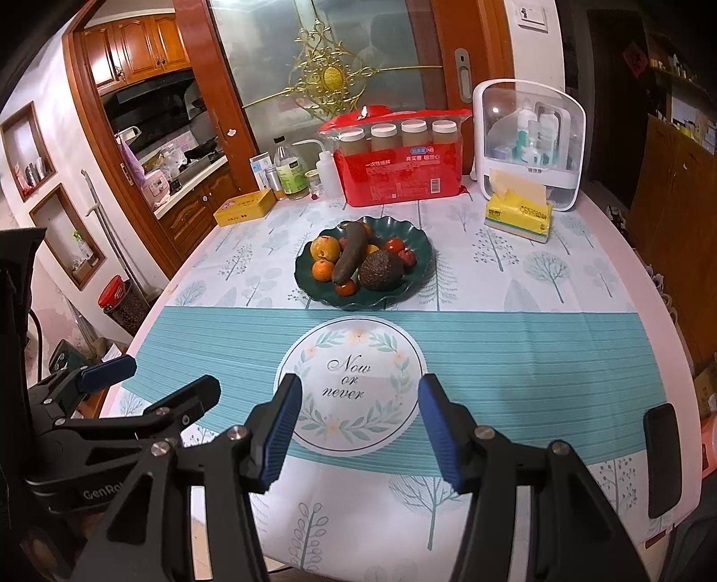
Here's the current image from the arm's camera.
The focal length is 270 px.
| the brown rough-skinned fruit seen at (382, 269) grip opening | 6.7 cm |
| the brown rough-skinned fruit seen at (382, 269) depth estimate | 39.2 cm |
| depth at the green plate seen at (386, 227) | 52.5 cm |
